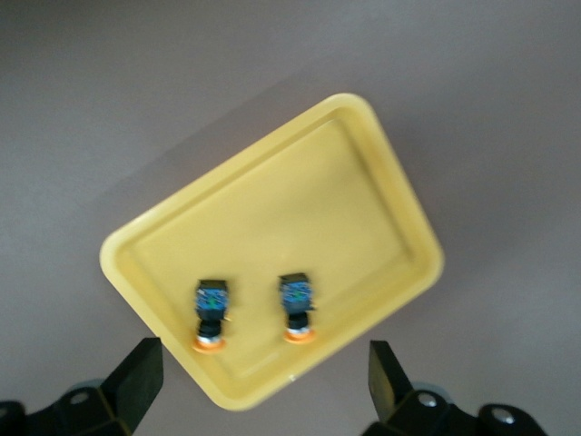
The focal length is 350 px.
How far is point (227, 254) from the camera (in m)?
0.415
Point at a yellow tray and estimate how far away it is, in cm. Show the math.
Location: (315, 200)
Edge pixels: (220, 164), (339, 348)
Span in the image = sqrt((339 - 220)**2 + (348 - 164)**2) = 219 px
Real span ~ 26.4 cm
Depth = focal length * real span / span in the image = 350 * 26.4 / 219 = 42.2 cm
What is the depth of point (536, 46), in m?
0.437
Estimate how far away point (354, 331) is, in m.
0.439
